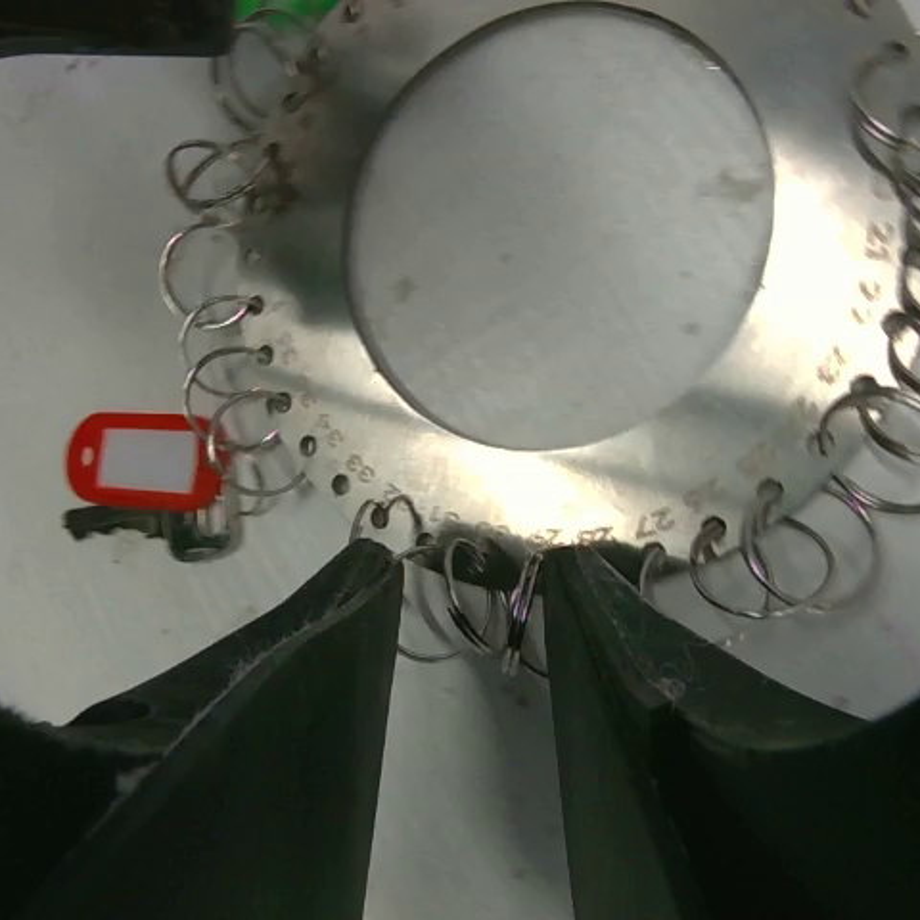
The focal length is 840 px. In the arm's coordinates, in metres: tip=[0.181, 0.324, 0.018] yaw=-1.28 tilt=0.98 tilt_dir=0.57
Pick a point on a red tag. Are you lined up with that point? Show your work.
Red tag: pixel (137, 460)
Spot straight below the gripper: (498, 555)
Gap right in the image ≈ -0.093 m
Gap up in the image ≈ 0.021 m
Image right, in the arm's axes = (cos(yaw), sin(yaw)) = (cos(-1.28), sin(-1.28)) = (0.287, -0.958)
Image up, in the arm's axes = (-sin(yaw), cos(yaw)) = (0.958, 0.287)
Move = gap right * image right + gap up * image up = -0.093 * (0.287, -0.958) + 0.021 * (0.958, 0.287) = (-0.007, 0.095) m
New position = tip + move = (0.181, 0.324) + (-0.007, 0.095) = (0.174, 0.419) m
Distance to move = sqrt((-0.007)^2 + 0.095^2) = 0.095 m
Lined up (within 0.02 m)? 0.095 >= 0.02, so no
